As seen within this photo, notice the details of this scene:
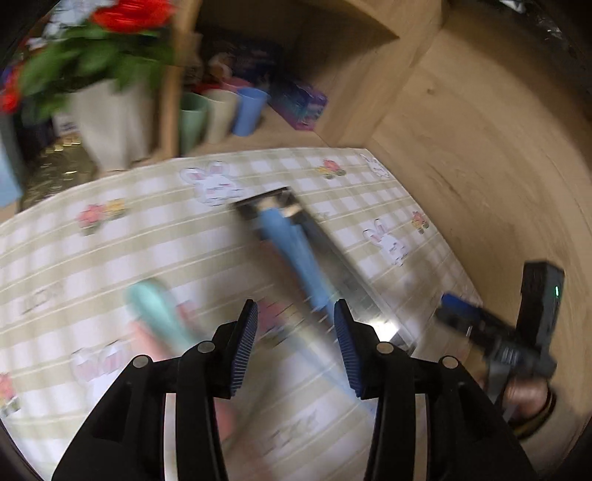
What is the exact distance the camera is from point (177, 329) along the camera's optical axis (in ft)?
0.636

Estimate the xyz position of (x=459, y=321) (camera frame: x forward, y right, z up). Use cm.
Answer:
(15.4, 14.6, -6.7)

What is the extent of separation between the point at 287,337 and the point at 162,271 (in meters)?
0.163

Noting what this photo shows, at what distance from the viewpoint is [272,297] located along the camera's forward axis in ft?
0.865

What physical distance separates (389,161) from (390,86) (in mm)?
217

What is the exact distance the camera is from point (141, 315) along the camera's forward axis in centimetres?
18.3

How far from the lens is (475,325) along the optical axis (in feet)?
0.464

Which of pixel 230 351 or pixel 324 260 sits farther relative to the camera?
pixel 324 260

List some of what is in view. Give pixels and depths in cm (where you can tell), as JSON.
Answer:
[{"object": "mint spoon", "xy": [155, 311], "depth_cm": 19.3}, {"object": "wooden wall", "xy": [481, 148]}, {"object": "tray", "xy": [355, 278], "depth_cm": 28.1}, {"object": "blue spoon", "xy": [292, 244], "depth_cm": 29.9}]

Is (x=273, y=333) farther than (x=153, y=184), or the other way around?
(x=153, y=184)

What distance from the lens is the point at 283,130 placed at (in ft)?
1.783

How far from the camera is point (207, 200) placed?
1.011 feet

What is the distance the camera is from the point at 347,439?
7.43 inches

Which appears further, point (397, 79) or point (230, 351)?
point (397, 79)

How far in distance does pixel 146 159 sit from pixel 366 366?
0.435 meters

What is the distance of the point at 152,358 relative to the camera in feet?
0.578

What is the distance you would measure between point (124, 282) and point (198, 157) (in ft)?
0.805

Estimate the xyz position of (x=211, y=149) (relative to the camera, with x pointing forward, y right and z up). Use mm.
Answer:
(408, -167, 194)
